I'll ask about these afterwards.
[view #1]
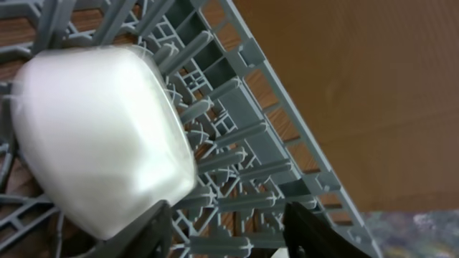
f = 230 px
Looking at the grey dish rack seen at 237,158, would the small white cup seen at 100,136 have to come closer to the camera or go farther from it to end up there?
farther
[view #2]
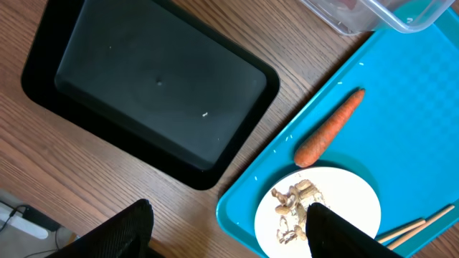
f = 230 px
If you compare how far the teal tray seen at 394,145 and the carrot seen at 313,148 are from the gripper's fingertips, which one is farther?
the teal tray
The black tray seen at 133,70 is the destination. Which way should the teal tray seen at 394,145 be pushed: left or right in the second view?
left
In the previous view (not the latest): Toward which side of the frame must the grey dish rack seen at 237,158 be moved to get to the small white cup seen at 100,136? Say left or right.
left
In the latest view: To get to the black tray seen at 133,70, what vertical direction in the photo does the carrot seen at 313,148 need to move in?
up
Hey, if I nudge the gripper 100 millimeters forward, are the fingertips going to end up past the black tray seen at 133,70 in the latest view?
no
